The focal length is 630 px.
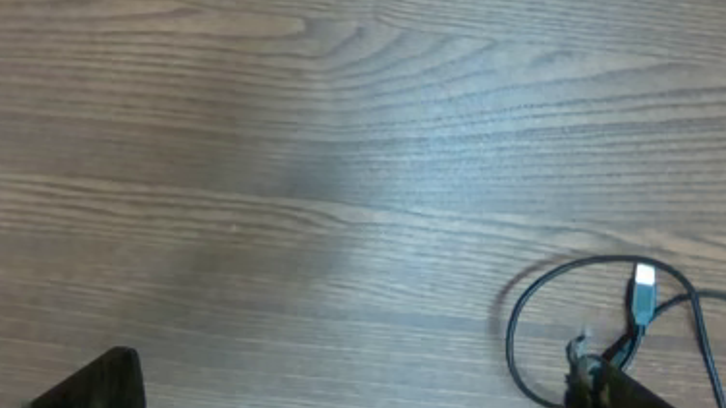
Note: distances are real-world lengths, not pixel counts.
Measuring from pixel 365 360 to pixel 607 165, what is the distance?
21.6cm

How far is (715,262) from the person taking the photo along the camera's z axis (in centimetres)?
44.6

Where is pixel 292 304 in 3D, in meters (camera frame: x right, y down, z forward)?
(-0.048, 0.068, 0.433)

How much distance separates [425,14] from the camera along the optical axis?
0.43 meters

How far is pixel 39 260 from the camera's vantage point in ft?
1.39

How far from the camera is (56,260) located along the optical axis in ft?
1.39

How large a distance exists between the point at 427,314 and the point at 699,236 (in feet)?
0.66

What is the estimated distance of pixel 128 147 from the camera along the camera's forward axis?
42.2cm

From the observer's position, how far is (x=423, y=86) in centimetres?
43.0

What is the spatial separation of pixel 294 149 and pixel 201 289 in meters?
0.11

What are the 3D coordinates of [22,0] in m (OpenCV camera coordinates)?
(-0.231, -0.137, 0.414)

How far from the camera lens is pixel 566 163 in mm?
437

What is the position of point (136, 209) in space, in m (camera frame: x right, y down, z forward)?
(-0.153, 0.004, 0.425)

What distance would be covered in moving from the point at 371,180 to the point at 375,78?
0.07 metres

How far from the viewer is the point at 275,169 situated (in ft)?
1.40

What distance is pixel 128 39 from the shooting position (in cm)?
41.9

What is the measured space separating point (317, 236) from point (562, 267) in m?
0.17

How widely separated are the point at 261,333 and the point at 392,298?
92 millimetres
